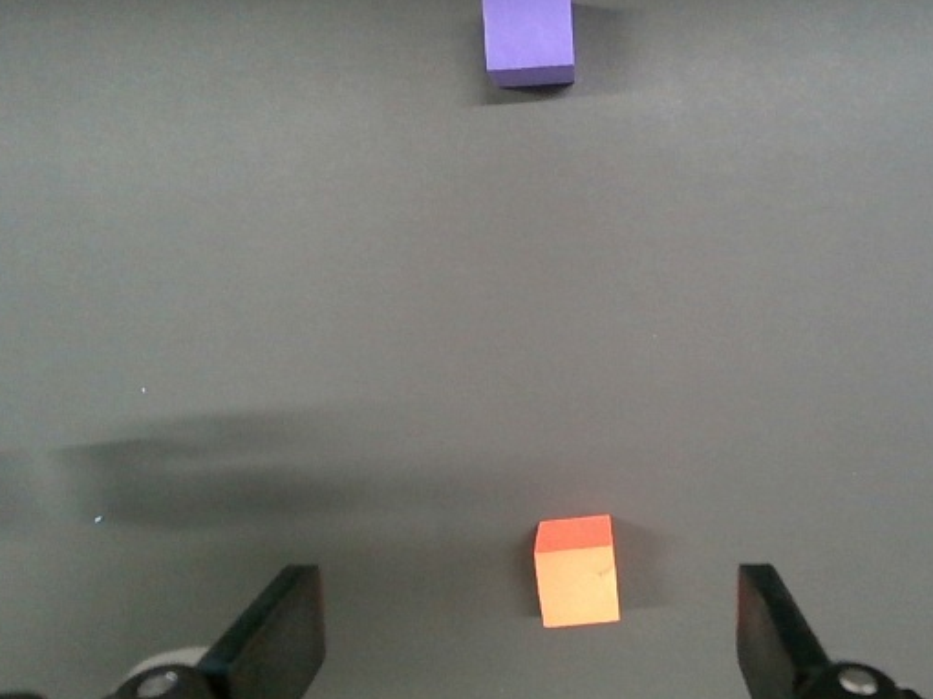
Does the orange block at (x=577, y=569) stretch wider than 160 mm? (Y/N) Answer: N
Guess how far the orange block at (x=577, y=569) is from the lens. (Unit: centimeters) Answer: 54.4 cm
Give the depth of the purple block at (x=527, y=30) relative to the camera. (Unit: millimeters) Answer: 488 mm
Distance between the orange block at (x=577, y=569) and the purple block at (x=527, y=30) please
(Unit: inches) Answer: 15.6 in
